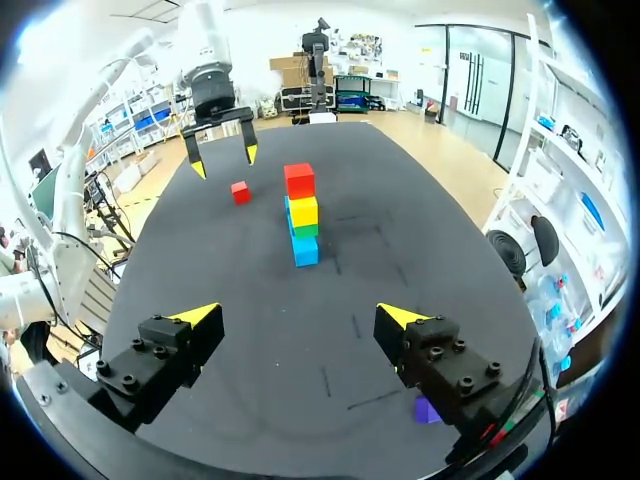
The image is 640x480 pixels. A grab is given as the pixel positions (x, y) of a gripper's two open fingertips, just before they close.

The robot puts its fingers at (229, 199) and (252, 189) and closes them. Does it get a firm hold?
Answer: Yes

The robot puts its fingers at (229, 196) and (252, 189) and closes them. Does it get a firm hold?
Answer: Yes

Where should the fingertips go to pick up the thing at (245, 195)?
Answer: [[229, 200], [253, 192]]

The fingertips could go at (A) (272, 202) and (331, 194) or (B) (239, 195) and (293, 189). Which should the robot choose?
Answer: A

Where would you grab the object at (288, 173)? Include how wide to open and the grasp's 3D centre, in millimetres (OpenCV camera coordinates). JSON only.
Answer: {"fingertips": [[279, 202], [325, 197]], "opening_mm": 52, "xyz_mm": [-5, -38, 238]}

